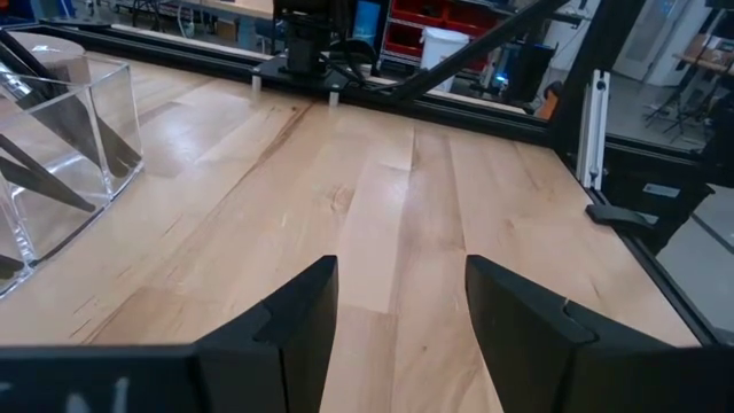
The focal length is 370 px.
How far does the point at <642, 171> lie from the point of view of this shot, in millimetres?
498 mm

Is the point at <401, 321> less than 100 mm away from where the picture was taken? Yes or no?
No

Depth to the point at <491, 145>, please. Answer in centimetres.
47.8 cm

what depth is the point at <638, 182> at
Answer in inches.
19.8 in

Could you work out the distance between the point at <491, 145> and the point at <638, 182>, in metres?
0.218 m

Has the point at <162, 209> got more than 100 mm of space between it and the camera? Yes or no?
Yes

